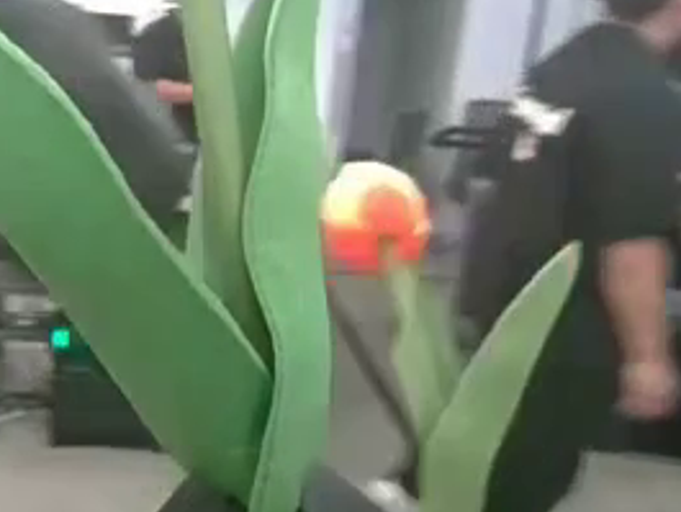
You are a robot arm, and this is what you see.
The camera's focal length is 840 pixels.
[request] Which of the two, the point at column 62, row 366 or the point at column 672, row 477, is further from the camera?
[reply] The point at column 672, row 477.
[request] The point at column 140, row 271 or the point at column 109, row 441: which one is nearer the camera?
[reply] The point at column 140, row 271.
[request] What's the depth to the point at column 19, row 111?
[reply] About 85 mm.
